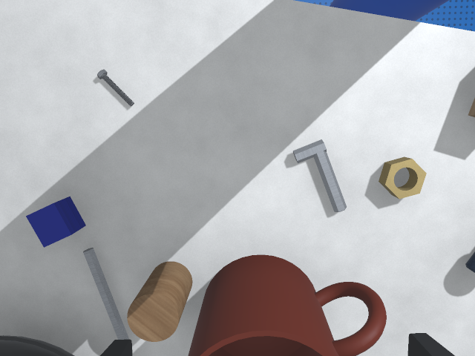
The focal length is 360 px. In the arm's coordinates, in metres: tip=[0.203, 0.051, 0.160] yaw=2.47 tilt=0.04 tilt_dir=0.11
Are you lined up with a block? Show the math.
Block: at (56, 221)
Spot straight below the gripper: (261, 233)
Error right in the image ≈ -0.143 m
Error up in the image ≈ 0.016 m
Image right, in the arm's axes = (cos(yaw), sin(yaw)) = (cos(2.47), sin(2.47)) = (-0.783, 0.622)
Image up, in the arm's axes = (-sin(yaw), cos(yaw)) = (-0.622, -0.783)
Move = error right × image right + error up × image up = -0.143 × (-0.783, 0.622) + 0.016 × (-0.622, -0.783) = (0.102, -0.101) m
Goal = tip + move = (0.203, 0.051) + (0.102, -0.101) = (0.305, -0.050) m
Distance to move = √(0.102² + (-0.101)²) = 0.144 m
Lined up (within 0.02 m)? 0.144 ≥ 0.02, so no
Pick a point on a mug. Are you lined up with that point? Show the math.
Mug: at (279, 311)
Spot straight below the gripper: (261, 233)
Error right in the image ≈ 0.008 m
Error up in the image ≈ -0.018 m
Image right, in the arm's axes = (cos(yaw), sin(yaw)) = (cos(2.47), sin(2.47)) = (-0.783, 0.622)
Image up, in the arm's axes = (-sin(yaw), cos(yaw)) = (-0.622, -0.783)
Move = error right × image right + error up × image up = 0.008 × (-0.783, 0.622) + (-0.018) × (-0.622, -0.783) = (0.005, 0.019) m
Goal = tip + move = (0.203, 0.051) + (0.005, 0.019) = (0.208, 0.070) m
Distance to move = √(0.005² + 0.019²) = 0.01965 m
Lined up (within 0.02 m)? 0.01965 < 0.02, so yes
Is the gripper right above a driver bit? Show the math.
Driver bit: at (105, 294)
Spot straight below the gripper: (261, 233)
Error right in the image ≈ -0.119 m
Error up in the image ≈ -0.045 m
Image right, in the arm's axes = (cos(yaw), sin(yaw)) = (cos(2.47), sin(2.47)) = (-0.783, 0.622)
Image up, in the arm's axes = (-sin(yaw), cos(yaw)) = (-0.622, -0.783)
Move = error right × image right + error up × image up = -0.119 × (-0.783, 0.622) + (-0.045) × (-0.622, -0.783) = (0.121, -0.039) m
Goal = tip + move = (0.203, 0.051) + (0.121, -0.039) = (0.324, 0.012) m
Distance to move = √(0.121² + (-0.039)²) = 0.127 m
Lined up (within 0.02 m)? 0.127 ≥ 0.02, so no
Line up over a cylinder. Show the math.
Cylinder: at (160, 302)
Spot straight below the gripper: (261, 233)
Error right in the image ≈ -0.064 m
Error up in the image ≈ -0.028 m
Image right, in the arm's axes = (cos(yaw), sin(yaw)) = (cos(2.47), sin(2.47)) = (-0.783, 0.622)
Image up, in the arm's axes = (-sin(yaw), cos(yaw)) = (-0.622, -0.783)
Move = error right × image right + error up × image up = -0.064 × (-0.783, 0.622) + (-0.028) × (-0.622, -0.783) = (0.068, -0.018) m
Goal = tip + move = (0.203, 0.051) + (0.068, -0.018) = (0.271, 0.033) m
Distance to move = √(0.068² + (-0.018)²) = 0.070 m
Lined up to begin with (within 0.02 m)? 0.070 ≥ 0.02, so no
